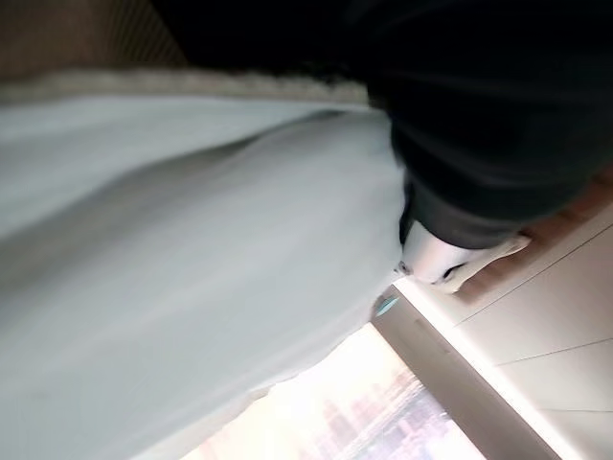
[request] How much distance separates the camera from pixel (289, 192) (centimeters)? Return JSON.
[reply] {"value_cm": 10.5}
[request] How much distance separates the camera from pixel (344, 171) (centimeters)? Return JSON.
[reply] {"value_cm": 11.2}
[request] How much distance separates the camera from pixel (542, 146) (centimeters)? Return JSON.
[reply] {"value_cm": 7.8}
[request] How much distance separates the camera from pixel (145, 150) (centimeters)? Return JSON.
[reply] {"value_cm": 8.0}
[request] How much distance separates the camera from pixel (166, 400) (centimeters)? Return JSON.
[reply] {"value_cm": 12.1}
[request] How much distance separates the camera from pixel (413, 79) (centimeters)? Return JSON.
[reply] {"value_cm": 8.3}
